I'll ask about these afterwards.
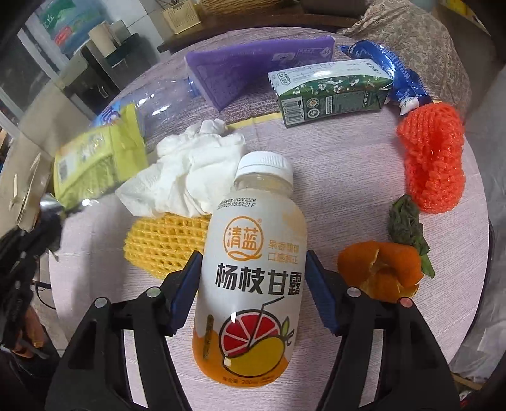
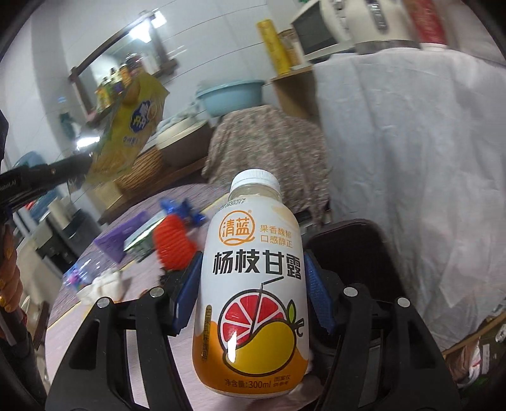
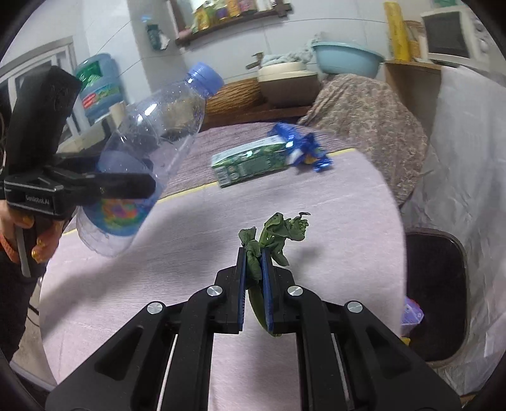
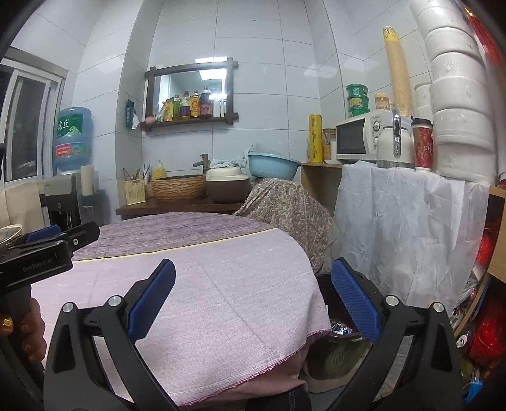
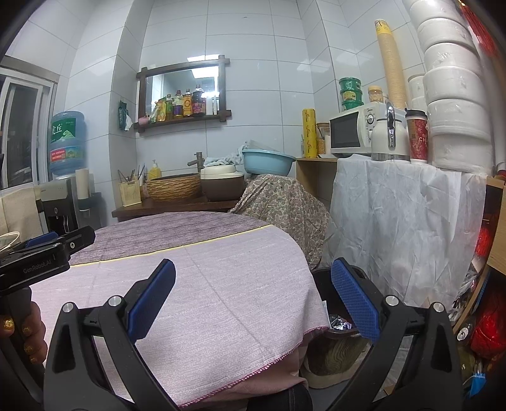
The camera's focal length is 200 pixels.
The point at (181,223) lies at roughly 67.5 cm from the camera.
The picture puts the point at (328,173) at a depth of 135.4 cm.
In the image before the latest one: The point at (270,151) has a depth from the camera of 115.8 cm.
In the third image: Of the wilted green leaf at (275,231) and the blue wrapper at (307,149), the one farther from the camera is the blue wrapper.
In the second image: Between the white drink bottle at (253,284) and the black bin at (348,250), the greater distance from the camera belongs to the black bin.
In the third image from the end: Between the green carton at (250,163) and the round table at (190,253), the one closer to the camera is the round table.
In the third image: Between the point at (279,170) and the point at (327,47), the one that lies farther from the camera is the point at (327,47).
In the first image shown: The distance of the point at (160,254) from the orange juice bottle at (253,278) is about 9.2 cm.
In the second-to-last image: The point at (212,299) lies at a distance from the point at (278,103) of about 149.4 cm.
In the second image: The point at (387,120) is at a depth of 31.5 cm.
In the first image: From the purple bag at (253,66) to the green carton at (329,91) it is 8.2 cm.
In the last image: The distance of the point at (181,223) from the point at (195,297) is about 42.3 cm.
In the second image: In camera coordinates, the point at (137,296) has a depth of 27.1 cm.
